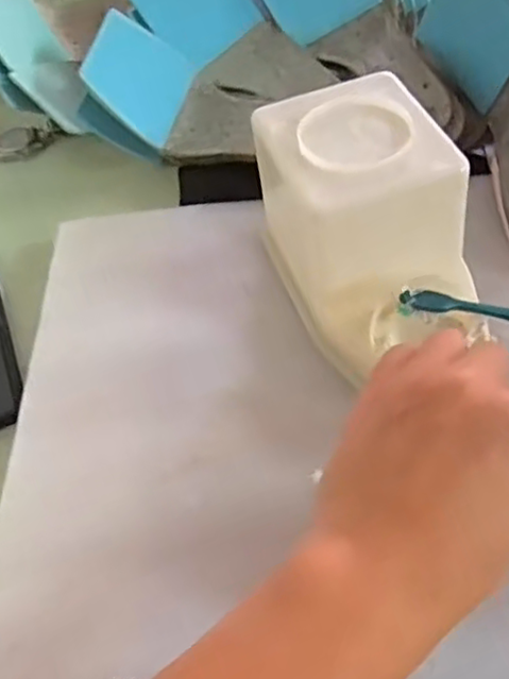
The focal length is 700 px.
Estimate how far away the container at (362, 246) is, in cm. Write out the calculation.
Opposite edges: (276, 101), (360, 385)
Real size ≈ 18.5 cm
Size in pixels = √((360 - 276)² + (385 - 101)²) = 296 px
Depth = focal length × real size / size in pixels = 700 × 18.5 / 296 = 43.8 cm
